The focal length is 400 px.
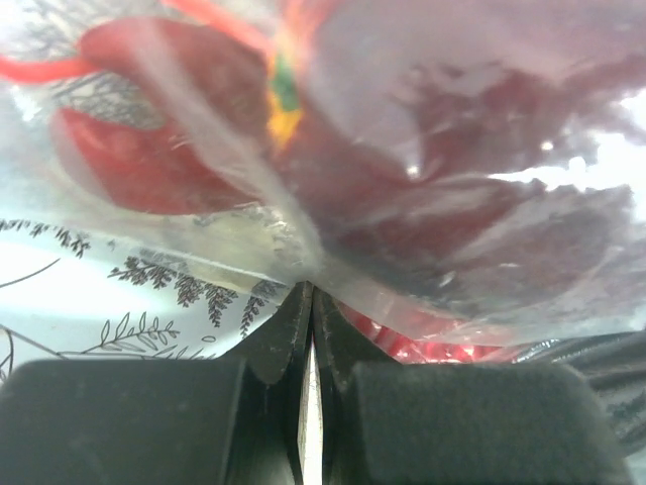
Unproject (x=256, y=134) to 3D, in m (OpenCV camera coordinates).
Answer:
(-0.016, -0.031, 0.111)

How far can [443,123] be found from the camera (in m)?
0.117

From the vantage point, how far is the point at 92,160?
3.83 inches

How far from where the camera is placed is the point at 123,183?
0.103m

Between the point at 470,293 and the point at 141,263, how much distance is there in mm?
115

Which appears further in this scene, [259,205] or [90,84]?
[259,205]

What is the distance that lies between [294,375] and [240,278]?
62mm

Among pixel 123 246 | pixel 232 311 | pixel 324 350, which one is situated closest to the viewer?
pixel 324 350

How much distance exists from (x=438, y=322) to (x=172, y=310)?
10.0 centimetres

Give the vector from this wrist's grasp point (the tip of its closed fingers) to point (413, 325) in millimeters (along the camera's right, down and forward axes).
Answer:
(40, 13, 6)

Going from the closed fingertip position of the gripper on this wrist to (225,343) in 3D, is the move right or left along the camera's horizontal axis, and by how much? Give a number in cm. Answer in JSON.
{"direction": "left", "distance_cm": 3.1}

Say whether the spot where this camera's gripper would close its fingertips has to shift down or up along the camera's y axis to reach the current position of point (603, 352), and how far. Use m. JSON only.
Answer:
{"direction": "down", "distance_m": 0.025}

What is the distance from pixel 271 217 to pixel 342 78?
0.046 meters

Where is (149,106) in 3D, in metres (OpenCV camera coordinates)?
(-0.042, -0.035, 0.099)

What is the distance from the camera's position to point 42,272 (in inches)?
3.98

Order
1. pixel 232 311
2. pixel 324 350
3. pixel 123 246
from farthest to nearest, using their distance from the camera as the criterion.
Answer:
1. pixel 232 311
2. pixel 123 246
3. pixel 324 350

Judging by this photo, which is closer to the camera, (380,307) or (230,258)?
(230,258)

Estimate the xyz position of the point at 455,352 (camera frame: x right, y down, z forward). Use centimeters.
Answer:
(5.8, 4.4, 16.4)

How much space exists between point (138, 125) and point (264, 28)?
0.041 m

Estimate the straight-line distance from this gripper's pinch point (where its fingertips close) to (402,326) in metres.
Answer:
0.038

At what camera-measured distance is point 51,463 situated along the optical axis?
2.9cm

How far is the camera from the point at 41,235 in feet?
0.321

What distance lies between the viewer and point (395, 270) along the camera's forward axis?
0.140m

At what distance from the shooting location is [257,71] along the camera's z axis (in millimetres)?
103

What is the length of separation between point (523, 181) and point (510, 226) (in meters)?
0.016

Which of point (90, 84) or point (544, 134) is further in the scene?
point (544, 134)

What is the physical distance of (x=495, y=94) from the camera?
0.117 m
